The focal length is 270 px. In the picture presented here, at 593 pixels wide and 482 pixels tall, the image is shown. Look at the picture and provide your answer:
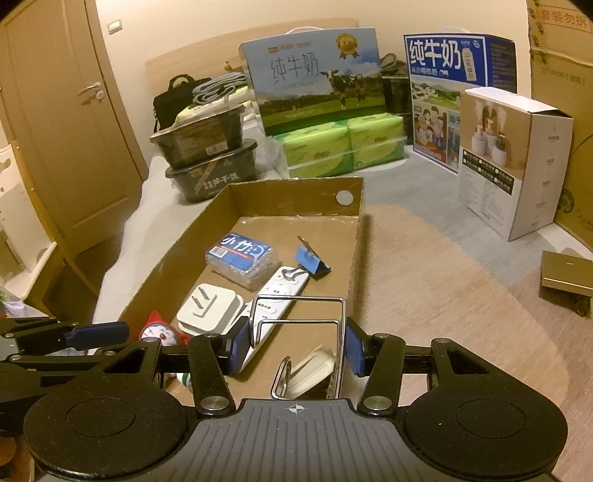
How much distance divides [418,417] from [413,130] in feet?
2.147

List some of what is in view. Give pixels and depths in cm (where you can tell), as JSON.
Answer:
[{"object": "chrome wire rack", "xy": [300, 326]}, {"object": "cream jar", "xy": [311, 371], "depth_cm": 18.9}]

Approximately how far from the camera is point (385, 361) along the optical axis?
0.253 ft

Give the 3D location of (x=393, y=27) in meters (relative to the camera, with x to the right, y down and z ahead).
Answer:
(0.560, -1.308, 1.106)

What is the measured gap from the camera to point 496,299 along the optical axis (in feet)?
0.804

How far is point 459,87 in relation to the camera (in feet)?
1.159

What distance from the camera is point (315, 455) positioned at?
0.139 ft

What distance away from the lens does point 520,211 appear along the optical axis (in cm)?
27.3

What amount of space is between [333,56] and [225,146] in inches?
11.37

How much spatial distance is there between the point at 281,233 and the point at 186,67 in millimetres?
1410

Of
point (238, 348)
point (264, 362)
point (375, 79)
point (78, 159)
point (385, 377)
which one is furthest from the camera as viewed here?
point (78, 159)

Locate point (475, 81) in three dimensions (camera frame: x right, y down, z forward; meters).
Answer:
(0.294, -0.286, 0.314)

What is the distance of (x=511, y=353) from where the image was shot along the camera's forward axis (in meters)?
0.193

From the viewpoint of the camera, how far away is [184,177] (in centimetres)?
52.6

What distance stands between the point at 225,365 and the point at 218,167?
50.3 cm

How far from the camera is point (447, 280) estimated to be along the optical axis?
0.282 meters

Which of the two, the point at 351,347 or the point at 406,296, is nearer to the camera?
the point at 351,347

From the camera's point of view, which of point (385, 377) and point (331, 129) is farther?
point (331, 129)
